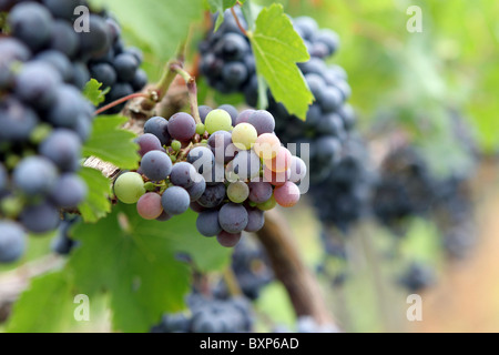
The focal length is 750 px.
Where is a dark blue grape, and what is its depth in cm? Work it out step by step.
Position in the image: (38, 84)
Edge pixels: (33, 62), (41, 108)
Size in the image = sqrt((41 - 33)^2 + (108 - 62)^2) = 47 px
Physical size: about 1.5 cm
Depth = focal length * physical size / size in the image = 750 * 1.5 / 47 = 23.9 cm
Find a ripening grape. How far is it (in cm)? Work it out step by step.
Position in the image: (129, 188)
Edge pixels: (123, 202), (135, 173)
Size in the image = sqrt((135 - 123)^2 + (202 - 173)^2) = 31 px
Physical size: about 1.3 cm
Depth = focal length * physical size / size in the image = 750 * 1.3 / 31 = 31.5 cm
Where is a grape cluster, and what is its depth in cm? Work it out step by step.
Position in the image: (212, 172)
Edge pixels: (116, 179), (305, 170)
Size in the image = sqrt((305 - 116)^2 + (179 - 170)^2) = 189 px
Physical size: about 7.7 cm
Depth = focal length * physical size / size in the image = 750 * 7.7 / 189 = 30.6 cm
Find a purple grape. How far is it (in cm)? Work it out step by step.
Position in the image: (156, 165)
Edge pixels: (142, 159), (171, 172)
Size in the image = sqrt((171 - 142)^2 + (172 - 159)^2) = 32 px
Physical size: about 1.2 cm
Depth = focal length * physical size / size in the image = 750 * 1.2 / 32 = 28.1 cm
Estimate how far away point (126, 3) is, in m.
0.27
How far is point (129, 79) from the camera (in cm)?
37.8
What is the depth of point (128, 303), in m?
0.45
